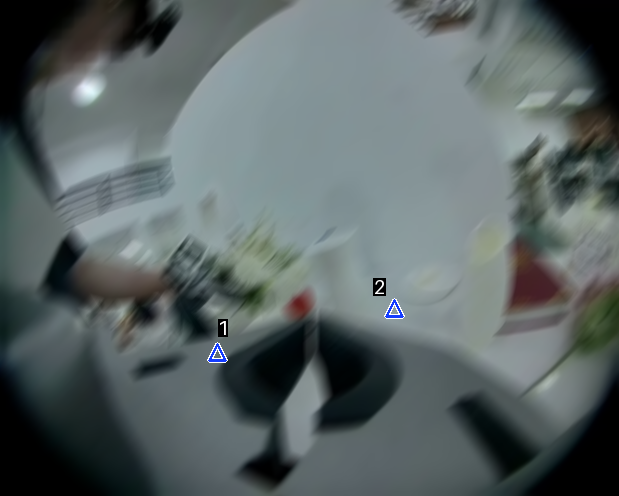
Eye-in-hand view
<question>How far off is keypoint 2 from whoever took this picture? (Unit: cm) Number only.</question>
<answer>33.1</answer>
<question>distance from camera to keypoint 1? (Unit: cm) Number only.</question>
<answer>5.1</answer>
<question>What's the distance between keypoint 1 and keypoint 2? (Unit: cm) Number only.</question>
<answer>39.9</answer>
